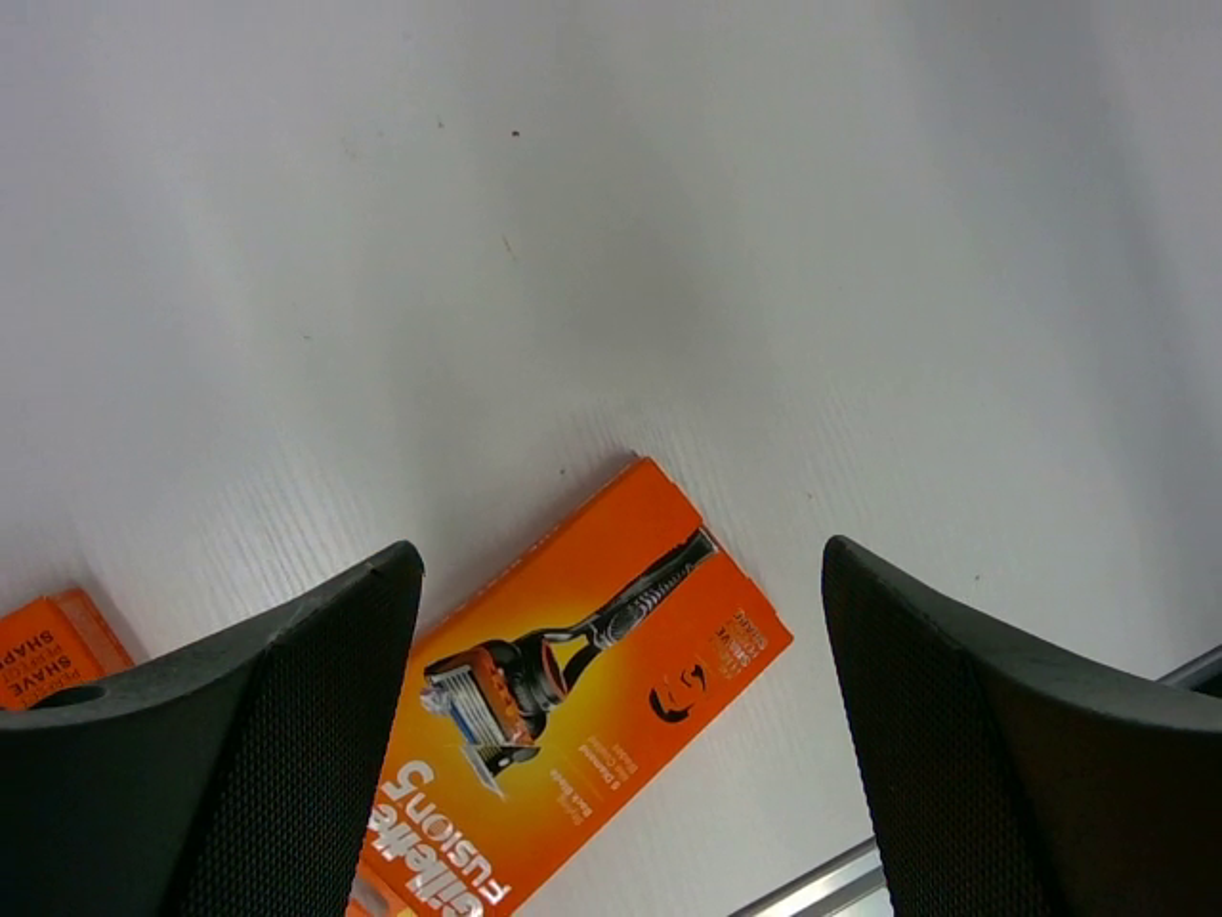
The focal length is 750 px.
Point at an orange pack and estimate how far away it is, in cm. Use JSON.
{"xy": [569, 679], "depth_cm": 28.6}
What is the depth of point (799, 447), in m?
0.33
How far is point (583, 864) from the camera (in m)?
0.31
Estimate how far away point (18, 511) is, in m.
0.26
